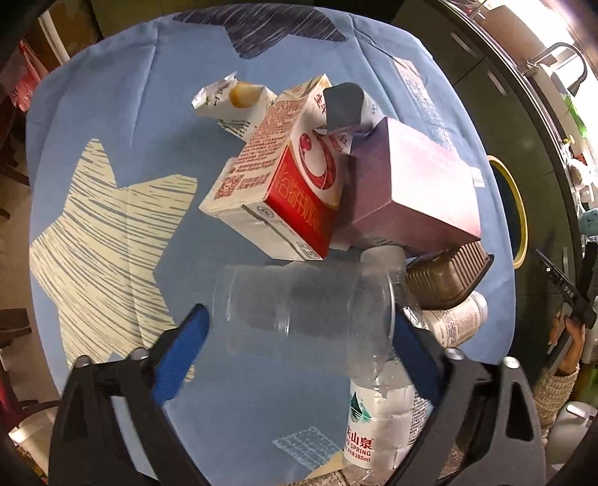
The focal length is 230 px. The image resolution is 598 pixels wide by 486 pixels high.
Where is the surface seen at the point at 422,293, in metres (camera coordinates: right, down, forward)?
(0.082, 0.031, 0.132)

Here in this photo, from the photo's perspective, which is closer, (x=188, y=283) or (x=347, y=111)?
(x=347, y=111)

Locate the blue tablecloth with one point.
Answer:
(112, 112)

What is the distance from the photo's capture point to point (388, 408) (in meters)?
0.10

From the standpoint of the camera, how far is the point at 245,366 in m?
0.14

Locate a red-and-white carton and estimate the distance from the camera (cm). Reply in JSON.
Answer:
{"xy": [284, 187], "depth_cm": 8.8}

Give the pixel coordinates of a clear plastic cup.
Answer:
[303,299]

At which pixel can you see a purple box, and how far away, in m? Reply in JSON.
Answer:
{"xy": [407, 187], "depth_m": 0.093}

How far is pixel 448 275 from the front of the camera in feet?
0.39

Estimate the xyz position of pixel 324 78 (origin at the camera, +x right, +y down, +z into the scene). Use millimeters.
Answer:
(18, -108, 119)

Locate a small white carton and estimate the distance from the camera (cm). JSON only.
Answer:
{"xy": [232, 105], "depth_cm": 12.9}

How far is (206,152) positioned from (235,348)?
14.7 centimetres

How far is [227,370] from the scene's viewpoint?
5.52 inches

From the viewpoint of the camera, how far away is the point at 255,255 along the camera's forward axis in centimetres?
15.6

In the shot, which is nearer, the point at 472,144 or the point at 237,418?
the point at 237,418

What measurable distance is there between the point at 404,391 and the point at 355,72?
0.30 meters

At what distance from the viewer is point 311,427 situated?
14.4 centimetres

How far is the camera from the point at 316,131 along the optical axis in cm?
10.9

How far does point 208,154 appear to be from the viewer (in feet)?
0.52

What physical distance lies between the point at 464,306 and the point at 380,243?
9.4cm

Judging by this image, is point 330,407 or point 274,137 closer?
point 274,137

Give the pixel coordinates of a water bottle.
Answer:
[381,411]

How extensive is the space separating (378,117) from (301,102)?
1.70 inches
